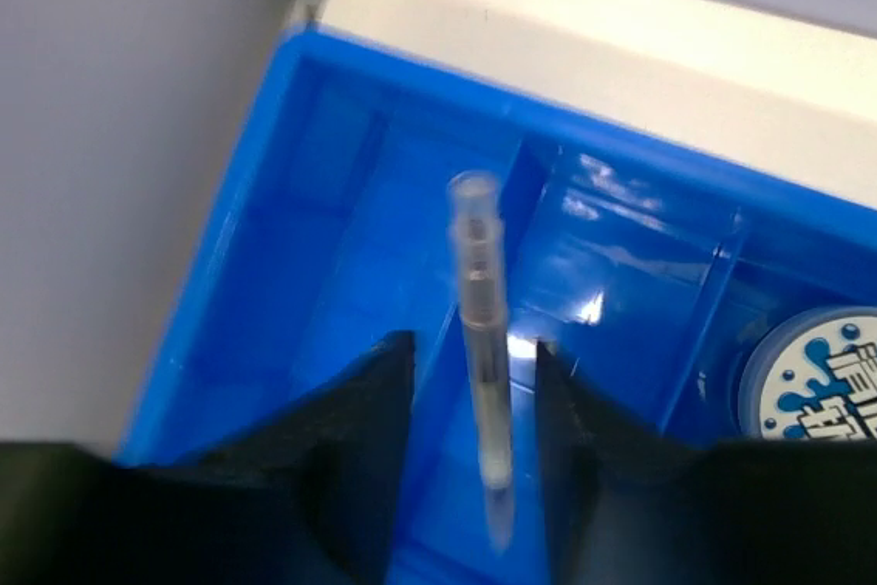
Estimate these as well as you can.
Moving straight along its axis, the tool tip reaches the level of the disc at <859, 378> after 0.7 cm.
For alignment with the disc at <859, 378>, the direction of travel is right.
